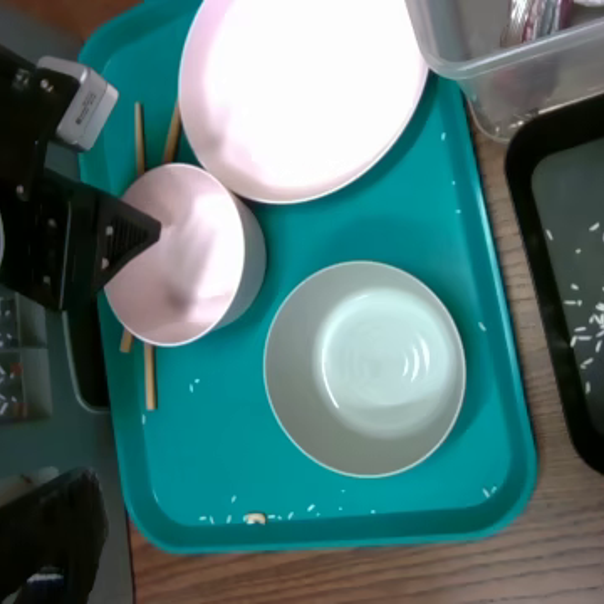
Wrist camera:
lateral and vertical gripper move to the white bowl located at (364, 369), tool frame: Right by 0.2 in, down by 4.4 in.
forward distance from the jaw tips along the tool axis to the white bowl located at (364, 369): 8.8 in.
